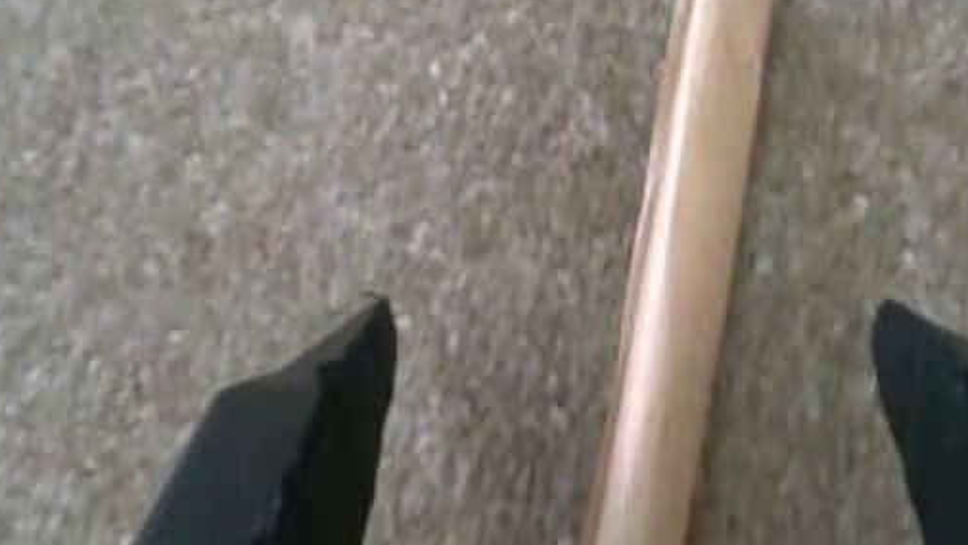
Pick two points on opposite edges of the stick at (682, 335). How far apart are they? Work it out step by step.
Real size ≈ 1.4 cm
Edges: (621, 324), (721, 342)
Apparent size = √((721 − 621)² + (342 − 324)²) = 102 px
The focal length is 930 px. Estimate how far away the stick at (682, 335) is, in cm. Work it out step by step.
Depth = focal length × real size ÷ apparent size = 930 × 1.4 ÷ 102 = 12.8 cm
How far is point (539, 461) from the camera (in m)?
0.137
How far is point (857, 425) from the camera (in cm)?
12.8
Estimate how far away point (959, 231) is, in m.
0.131
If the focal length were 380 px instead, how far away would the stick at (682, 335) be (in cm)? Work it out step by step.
Depth = focal length × real size ÷ apparent size = 380 × 1.4 ÷ 102 = 5.2 cm
